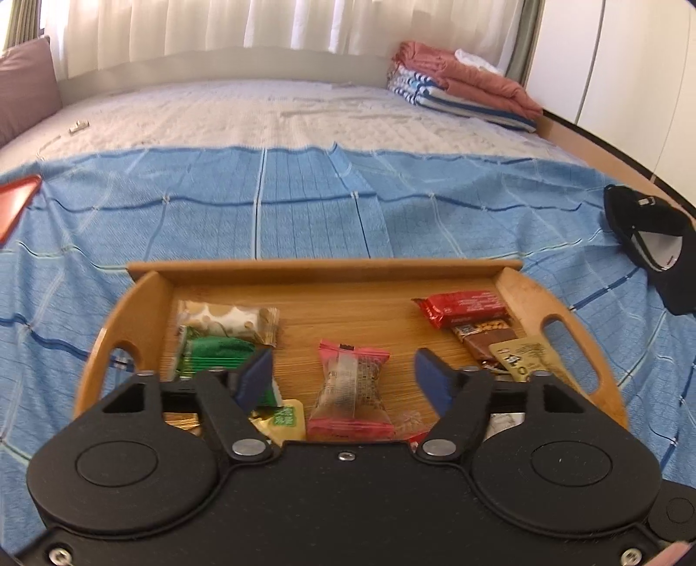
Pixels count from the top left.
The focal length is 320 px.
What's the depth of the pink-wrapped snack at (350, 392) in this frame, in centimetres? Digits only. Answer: 17.0
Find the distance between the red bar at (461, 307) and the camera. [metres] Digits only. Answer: 0.243
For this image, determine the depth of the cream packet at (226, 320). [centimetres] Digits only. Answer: 20.1
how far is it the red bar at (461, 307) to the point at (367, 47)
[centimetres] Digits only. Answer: 131.1
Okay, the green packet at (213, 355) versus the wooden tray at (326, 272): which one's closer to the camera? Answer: green packet
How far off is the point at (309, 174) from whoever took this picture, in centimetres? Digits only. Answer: 42.5
